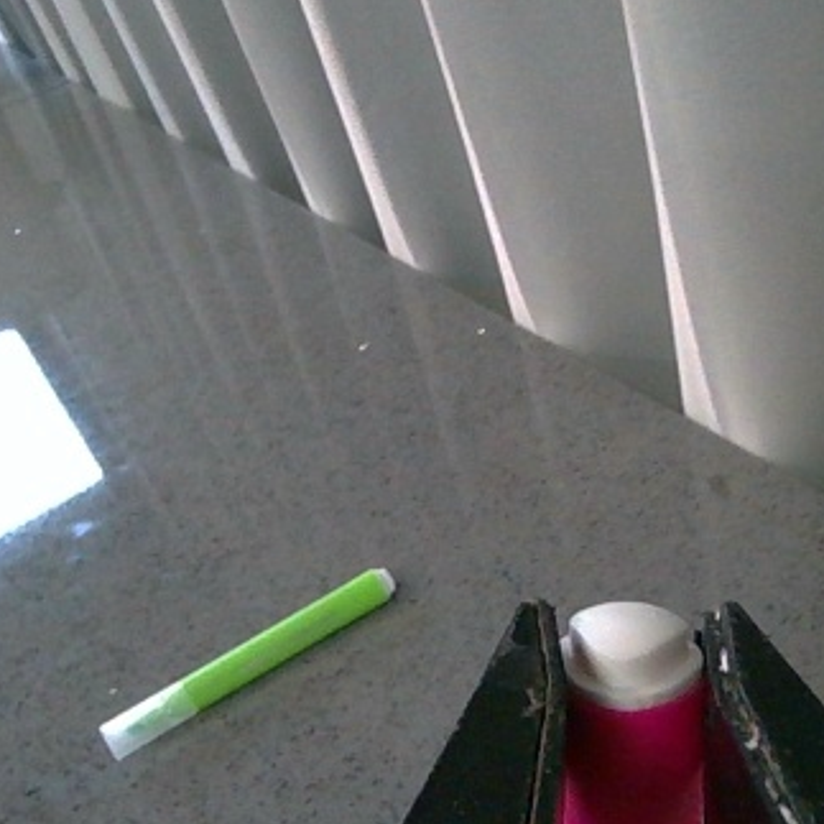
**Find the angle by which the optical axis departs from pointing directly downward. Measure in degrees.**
approx. 56 degrees

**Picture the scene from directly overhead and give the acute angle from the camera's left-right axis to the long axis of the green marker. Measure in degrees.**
approx. 28 degrees

